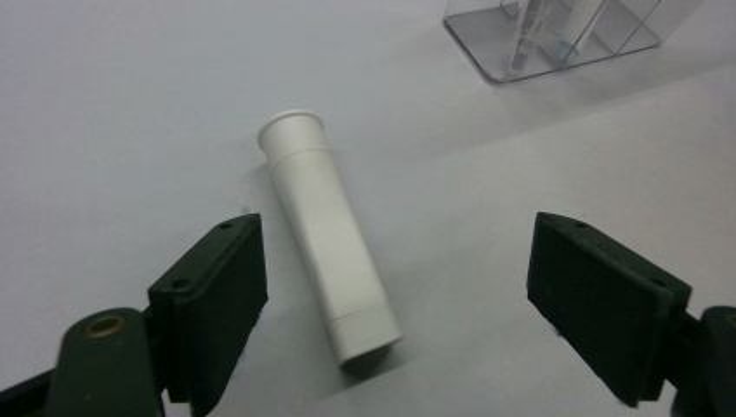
### Would you mind estimating how wide the white plastic tube at (x=361, y=325) is (centimetres)? Return JSON.
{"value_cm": 2}

### camera to the white plastic tube at (x=361, y=325) distance pls
Give it in centimetres. Return JSON.
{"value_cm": 11}

